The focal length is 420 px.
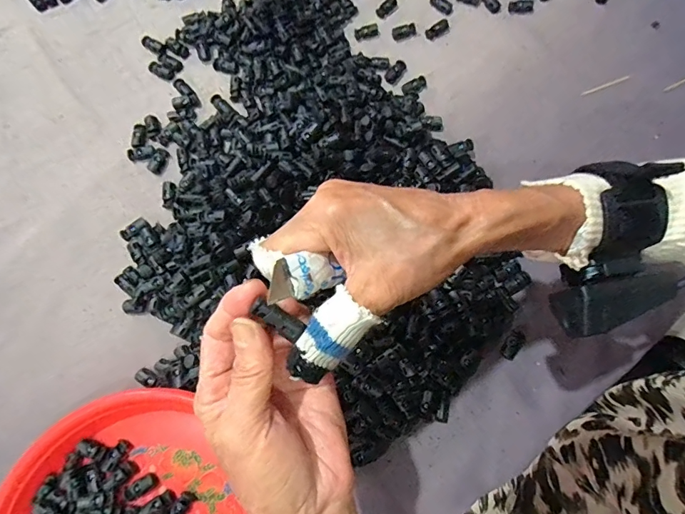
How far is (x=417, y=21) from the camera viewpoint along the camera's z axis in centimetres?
49.6

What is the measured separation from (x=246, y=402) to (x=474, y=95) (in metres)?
0.413

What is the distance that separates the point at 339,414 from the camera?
23.2 centimetres

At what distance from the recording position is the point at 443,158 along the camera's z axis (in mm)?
427

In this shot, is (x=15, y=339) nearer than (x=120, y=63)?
Yes

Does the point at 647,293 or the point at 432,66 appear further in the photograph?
the point at 432,66

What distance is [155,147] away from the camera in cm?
47.8

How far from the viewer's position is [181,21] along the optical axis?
0.522 m

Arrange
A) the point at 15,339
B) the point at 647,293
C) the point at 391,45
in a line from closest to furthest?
the point at 647,293 < the point at 15,339 < the point at 391,45

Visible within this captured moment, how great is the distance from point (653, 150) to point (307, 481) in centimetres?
48.1

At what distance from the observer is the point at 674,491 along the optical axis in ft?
0.705

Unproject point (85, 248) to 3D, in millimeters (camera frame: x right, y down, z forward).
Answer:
(-262, -8, 461)

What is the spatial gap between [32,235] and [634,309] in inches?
21.88

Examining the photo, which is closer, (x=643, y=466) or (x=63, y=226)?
(x=643, y=466)

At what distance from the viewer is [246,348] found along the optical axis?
0.658 ft

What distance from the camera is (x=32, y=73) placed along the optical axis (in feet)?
1.743

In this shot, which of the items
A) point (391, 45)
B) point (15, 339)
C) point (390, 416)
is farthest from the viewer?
point (391, 45)

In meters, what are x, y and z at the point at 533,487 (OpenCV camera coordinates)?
(0.149, 0.179, 0.312)

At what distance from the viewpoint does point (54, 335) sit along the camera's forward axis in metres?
0.439

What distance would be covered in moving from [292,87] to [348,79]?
0.064 meters

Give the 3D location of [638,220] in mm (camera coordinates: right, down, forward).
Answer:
(161, -20, 217)

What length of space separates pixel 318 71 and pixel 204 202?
0.633 feet

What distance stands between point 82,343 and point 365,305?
36.3 cm
